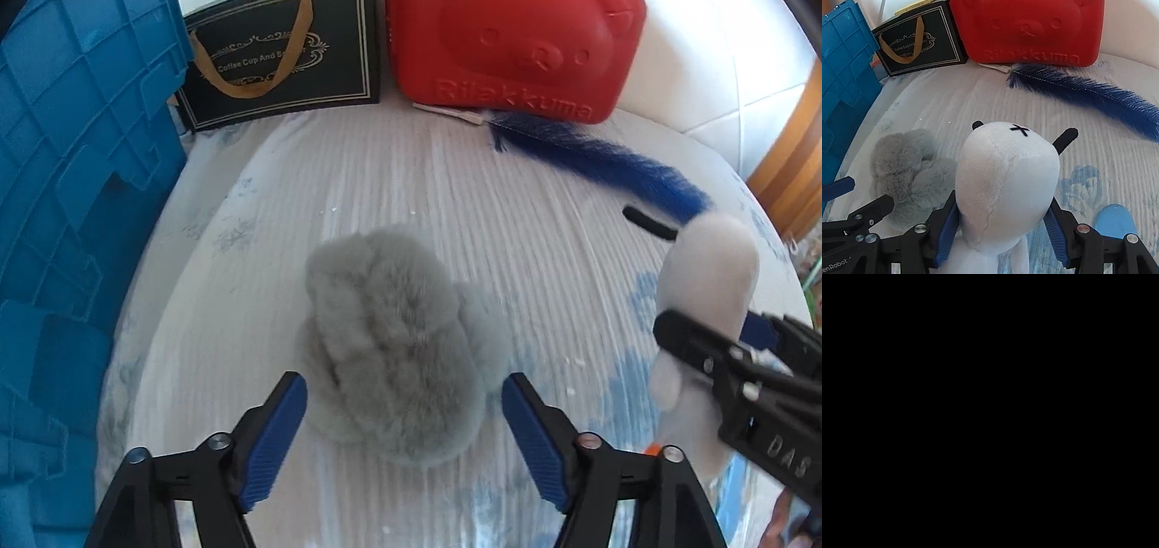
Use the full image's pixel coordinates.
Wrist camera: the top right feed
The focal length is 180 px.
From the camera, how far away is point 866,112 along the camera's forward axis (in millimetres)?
386

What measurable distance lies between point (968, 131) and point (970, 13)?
226mm

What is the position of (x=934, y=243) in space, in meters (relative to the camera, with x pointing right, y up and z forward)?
(-0.027, -0.048, 0.067)

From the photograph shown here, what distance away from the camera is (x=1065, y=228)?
0.073 metres

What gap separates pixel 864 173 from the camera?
29.0 centimetres

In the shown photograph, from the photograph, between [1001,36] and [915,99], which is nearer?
[1001,36]

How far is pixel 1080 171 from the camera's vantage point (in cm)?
21.5

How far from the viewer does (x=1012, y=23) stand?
0.867 feet

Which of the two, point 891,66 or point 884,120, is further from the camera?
point 891,66

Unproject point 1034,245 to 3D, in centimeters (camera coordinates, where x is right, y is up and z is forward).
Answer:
(5.1, -12.9, 17.5)

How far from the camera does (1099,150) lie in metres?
0.225

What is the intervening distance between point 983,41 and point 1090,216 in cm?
35.7

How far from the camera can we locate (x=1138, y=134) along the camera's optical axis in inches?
8.72

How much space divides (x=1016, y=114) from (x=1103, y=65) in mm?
271

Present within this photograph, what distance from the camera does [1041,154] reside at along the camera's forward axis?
0.259ft

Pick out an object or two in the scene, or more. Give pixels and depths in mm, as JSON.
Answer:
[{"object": "white goose plush", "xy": [1006, 179], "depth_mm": 75}]

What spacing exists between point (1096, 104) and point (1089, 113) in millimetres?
21

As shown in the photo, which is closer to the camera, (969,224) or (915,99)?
(969,224)
